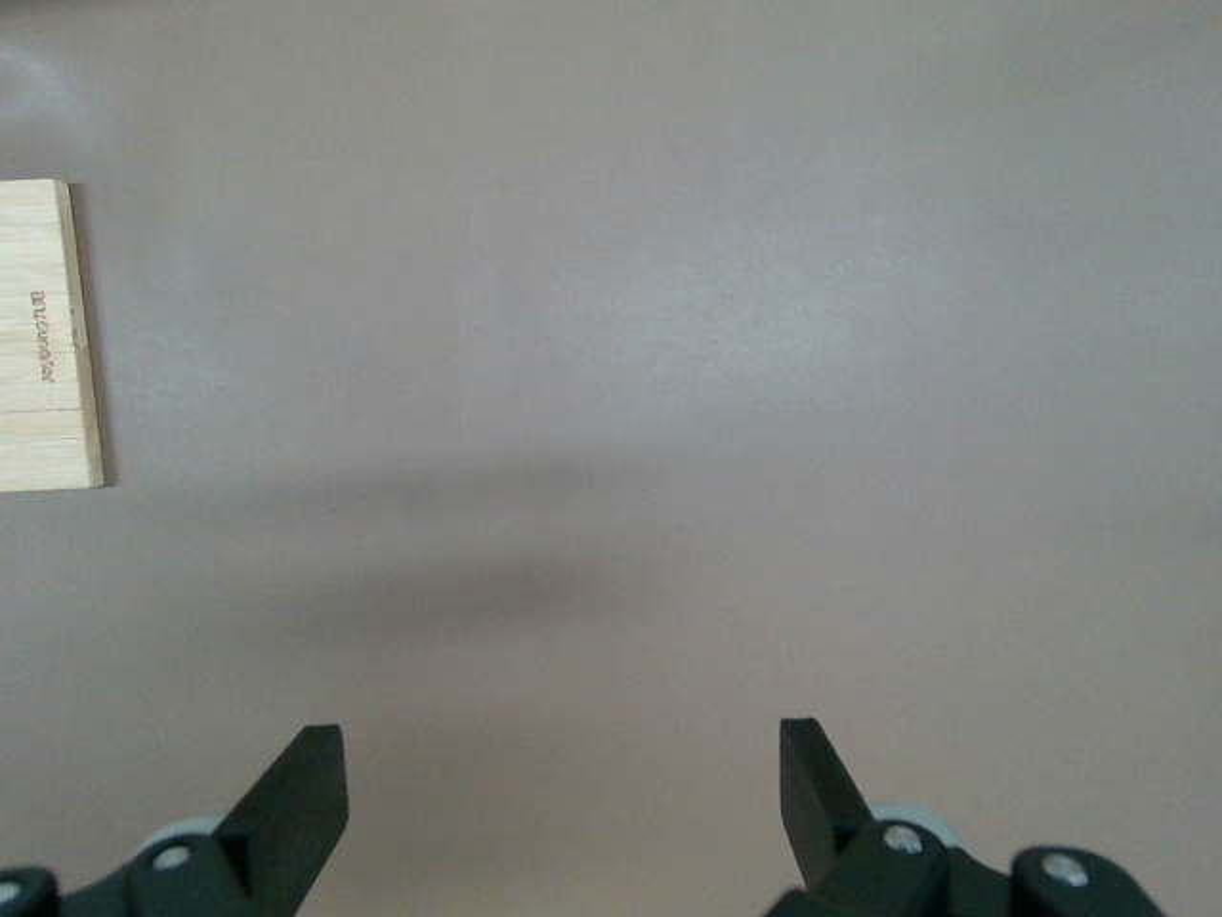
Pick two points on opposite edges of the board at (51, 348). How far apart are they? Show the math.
True span ≈ 23.9 cm
Edges: (51, 180), (51, 490)
Span in pixels = 490 − 180 = 310 px
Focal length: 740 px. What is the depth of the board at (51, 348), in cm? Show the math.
Depth = focal length × true span / span in pixels = 740 × 23.9 / 310 = 57.1 cm
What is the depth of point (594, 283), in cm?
57.3
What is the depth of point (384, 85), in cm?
56.0
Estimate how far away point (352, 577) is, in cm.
60.2
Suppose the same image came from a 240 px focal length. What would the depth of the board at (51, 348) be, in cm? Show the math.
Depth = focal length × true span / span in pixels = 240 × 23.9 / 310 = 18.5 cm
